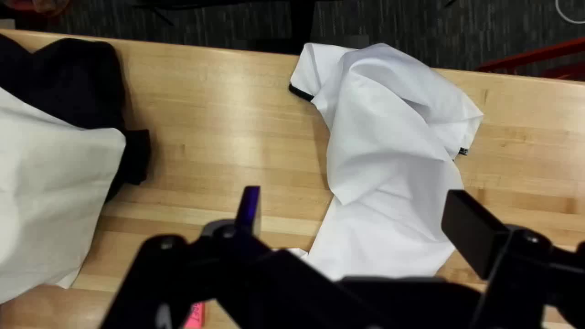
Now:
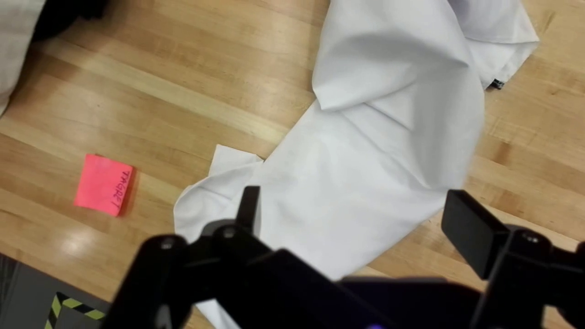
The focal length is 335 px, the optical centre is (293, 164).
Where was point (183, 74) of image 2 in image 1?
[223, 202]
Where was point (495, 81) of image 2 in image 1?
[461, 149]
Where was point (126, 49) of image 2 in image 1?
[171, 194]
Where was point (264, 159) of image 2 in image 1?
[307, 251]
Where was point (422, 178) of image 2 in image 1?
[430, 234]
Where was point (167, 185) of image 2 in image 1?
hidden
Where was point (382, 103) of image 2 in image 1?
[385, 185]
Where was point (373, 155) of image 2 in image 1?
[388, 225]
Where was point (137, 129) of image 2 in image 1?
hidden
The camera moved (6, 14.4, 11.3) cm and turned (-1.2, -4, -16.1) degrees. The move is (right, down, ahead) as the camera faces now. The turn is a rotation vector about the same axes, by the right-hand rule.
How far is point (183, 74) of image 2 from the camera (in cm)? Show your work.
Same point in image 1: (223, 202)
Lens distortion: small
With the camera's turn undone = (223, 202) rotated by (1.2, 4, 16.1) degrees = (240, 177)
Parallax in y = 177 - 74 = 103 px
Pixels from centre = 177 - 164 = 13 px
Depth = (focal length * move down - pixels from centre * move ahead) / parallax = (335 * 14.4 - 13 * 11.3) / 103 = (4824 - 146.9) / 103 = 4677.1 / 103 = 45.4 cm
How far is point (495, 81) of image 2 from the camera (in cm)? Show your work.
Same point in image 1: (461, 149)
Lens distortion: small
With the camera's turn undone = (461, 149) rotated by (1.2, 4, 16.1) degrees = (489, 194)
Parallax in y = 194 - 81 = 113 px
Pixels from centre = 194 - 164 = 30 px
Depth = (focal length * move down - pixels from centre * move ahead) / parallax = (335 * 14.4 - 30 * 11.3) / 113 = (4824 - 339) / 113 = 4485 / 113 = 39.7 cm
